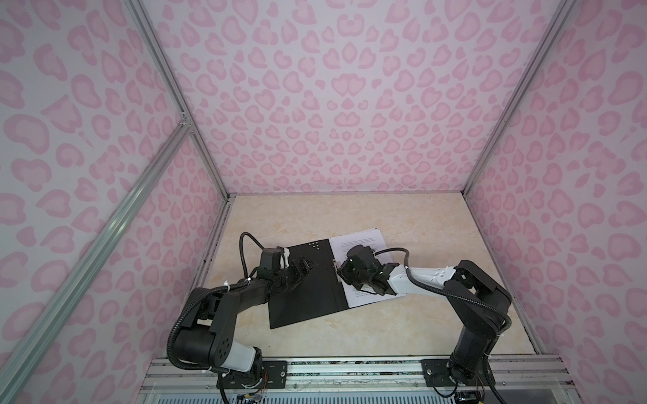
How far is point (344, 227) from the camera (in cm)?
110.5
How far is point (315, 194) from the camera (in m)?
1.246
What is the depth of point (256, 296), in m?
0.632
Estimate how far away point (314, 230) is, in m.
1.095
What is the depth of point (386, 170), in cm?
117.7
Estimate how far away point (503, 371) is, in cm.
76.2
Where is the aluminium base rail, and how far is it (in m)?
(508, 373), 0.758 m
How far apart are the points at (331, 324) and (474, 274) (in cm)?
50.8
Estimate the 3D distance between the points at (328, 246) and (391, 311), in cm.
34.3
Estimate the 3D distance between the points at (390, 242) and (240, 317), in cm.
63.3
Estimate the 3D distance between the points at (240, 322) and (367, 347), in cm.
43.1
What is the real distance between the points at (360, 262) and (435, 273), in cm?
22.4
